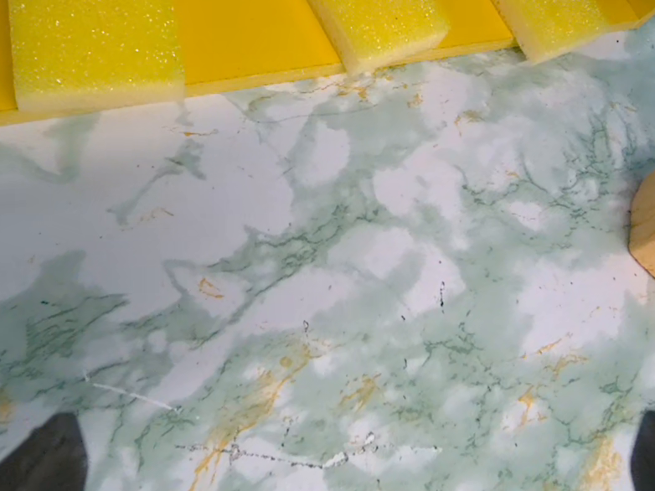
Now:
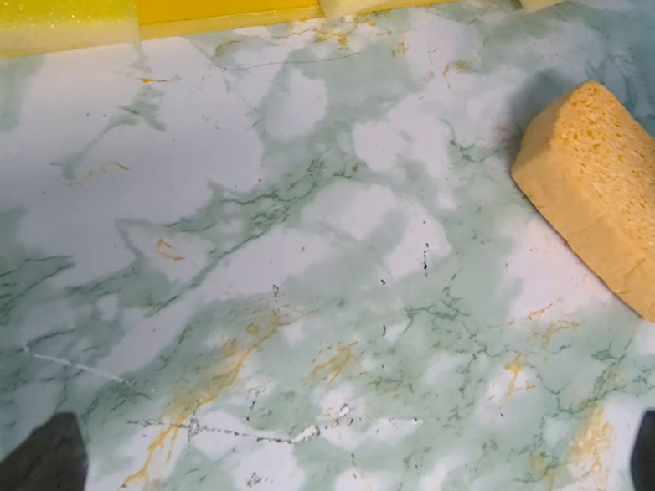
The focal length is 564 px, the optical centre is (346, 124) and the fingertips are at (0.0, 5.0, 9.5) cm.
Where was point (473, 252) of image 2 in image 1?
[486, 290]
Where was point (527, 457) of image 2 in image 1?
[540, 485]
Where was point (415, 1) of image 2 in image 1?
[428, 56]
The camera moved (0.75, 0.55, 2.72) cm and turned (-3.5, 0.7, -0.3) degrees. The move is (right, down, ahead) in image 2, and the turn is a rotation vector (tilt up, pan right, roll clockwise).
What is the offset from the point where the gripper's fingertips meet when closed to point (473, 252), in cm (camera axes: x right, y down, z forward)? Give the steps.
Same point in image 1: (486, 290)
Lens distortion: small
Without the rotation = (486, 290) rotated by (3.5, -0.7, 0.3) degrees = (476, 253)
Shift in x = 476 − 473 = 3 px, too small to triangulate
Depth ≈ 28.5 cm
Right of the camera ≈ 6.4 cm
Down from the camera ≈ 6.1 cm
Offset = (right, down, depth) − fingertips = (6.4, 6.1, 28.5) − (0.0, 5.0, 9.5) = (6.4, 1.1, 19.0) cm
Is that point where the fingertips would close? no
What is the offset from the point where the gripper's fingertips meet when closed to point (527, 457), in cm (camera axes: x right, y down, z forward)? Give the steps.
Same point in image 1: (540, 485)
Lens distortion: small, but non-square pixels can throw off triangulation
Depth ≈ 25.5 cm
Right of the camera ≈ 8.2 cm
Down from the camera ≈ 14.2 cm
Offset = (right, down, depth) − fingertips = (8.2, 14.2, 25.5) − (0.0, 5.0, 9.5) = (8.2, 9.2, 16.0) cm
Is that point where the fingertips would close? no
